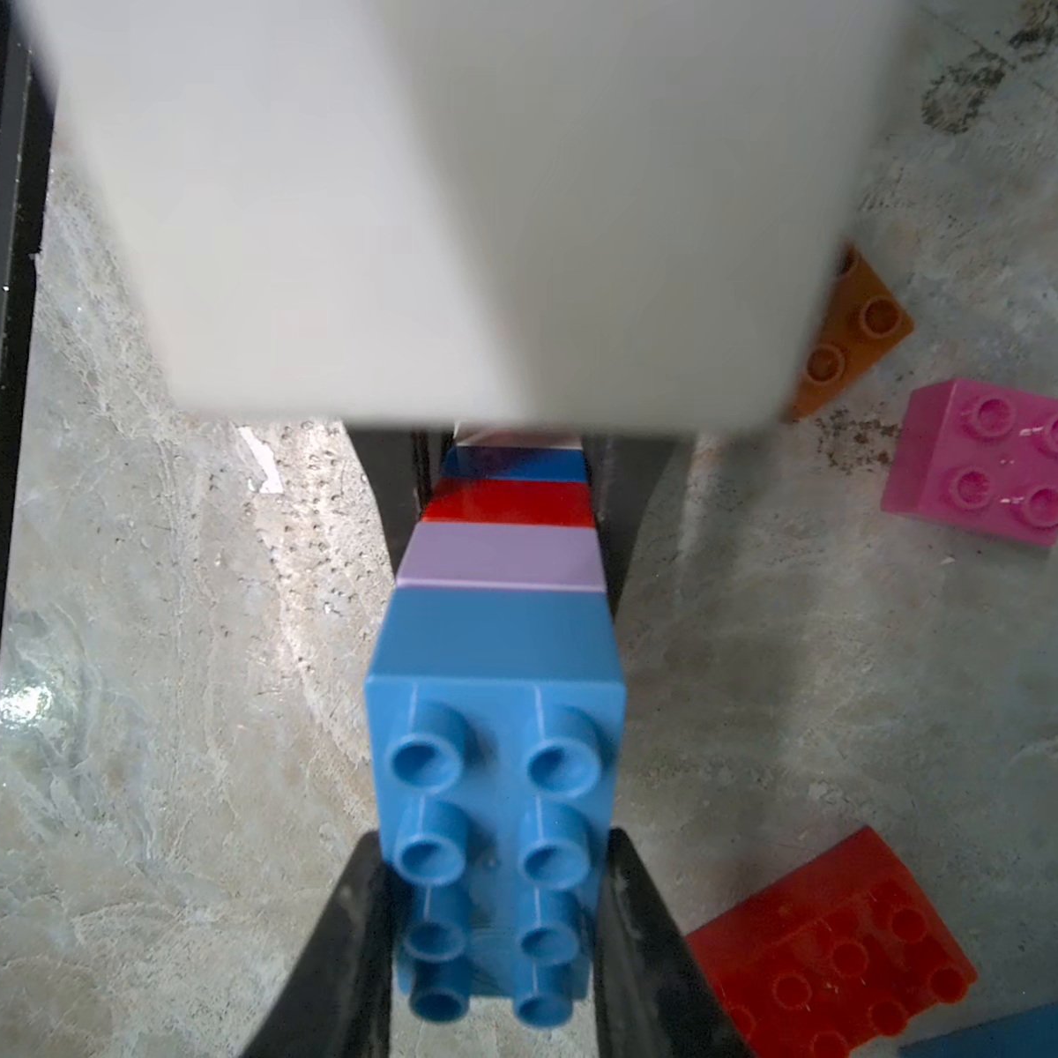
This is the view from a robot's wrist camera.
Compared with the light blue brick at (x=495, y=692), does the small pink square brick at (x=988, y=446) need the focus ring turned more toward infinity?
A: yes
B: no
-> A
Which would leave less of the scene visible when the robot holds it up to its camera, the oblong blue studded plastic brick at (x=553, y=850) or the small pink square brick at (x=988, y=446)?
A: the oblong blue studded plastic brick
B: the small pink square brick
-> B
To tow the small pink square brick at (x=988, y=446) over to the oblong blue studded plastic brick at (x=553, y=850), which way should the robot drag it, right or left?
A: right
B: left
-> B
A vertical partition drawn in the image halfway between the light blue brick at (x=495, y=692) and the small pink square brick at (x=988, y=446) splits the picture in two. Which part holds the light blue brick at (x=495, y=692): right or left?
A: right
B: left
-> B
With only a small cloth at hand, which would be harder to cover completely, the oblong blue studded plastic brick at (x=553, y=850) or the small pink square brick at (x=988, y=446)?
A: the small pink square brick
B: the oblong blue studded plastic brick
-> A
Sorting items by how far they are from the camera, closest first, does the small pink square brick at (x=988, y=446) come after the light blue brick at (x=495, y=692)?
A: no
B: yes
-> B
